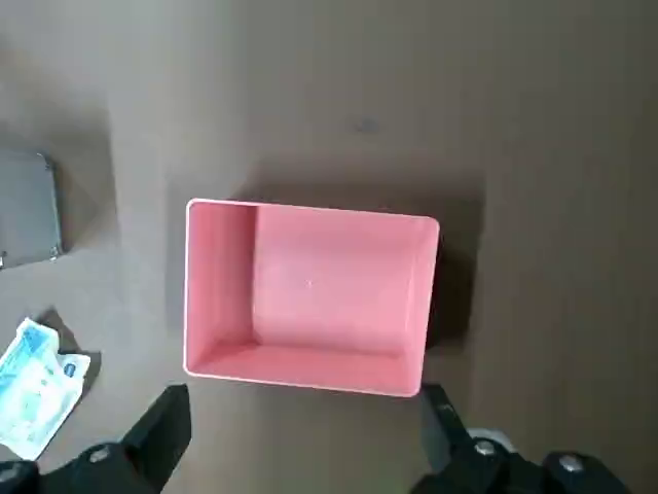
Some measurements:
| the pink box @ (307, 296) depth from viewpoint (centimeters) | 61.5 |
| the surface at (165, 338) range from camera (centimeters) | 64.4 |
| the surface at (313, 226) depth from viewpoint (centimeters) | 59.9 |
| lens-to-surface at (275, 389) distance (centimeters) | 64.6 |
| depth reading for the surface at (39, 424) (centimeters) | 66.8 |
